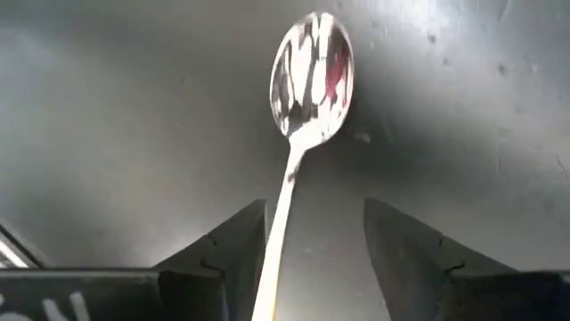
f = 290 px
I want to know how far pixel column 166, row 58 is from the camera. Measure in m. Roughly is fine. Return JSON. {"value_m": 0.14}
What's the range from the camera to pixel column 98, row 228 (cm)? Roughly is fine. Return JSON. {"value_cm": 18}
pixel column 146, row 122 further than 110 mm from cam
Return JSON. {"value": true}
